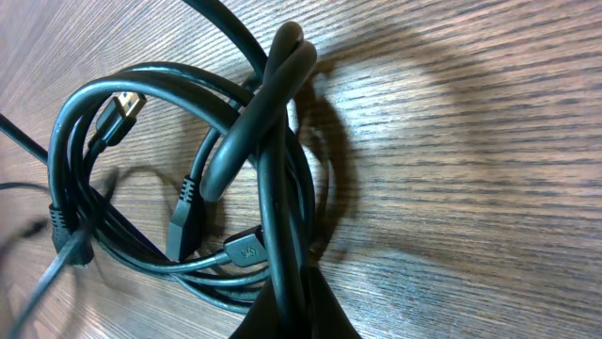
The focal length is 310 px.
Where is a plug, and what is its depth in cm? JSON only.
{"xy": [184, 234], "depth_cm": 15.0}
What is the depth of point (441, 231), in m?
0.09
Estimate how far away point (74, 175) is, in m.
0.14
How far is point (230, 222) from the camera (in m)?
0.15
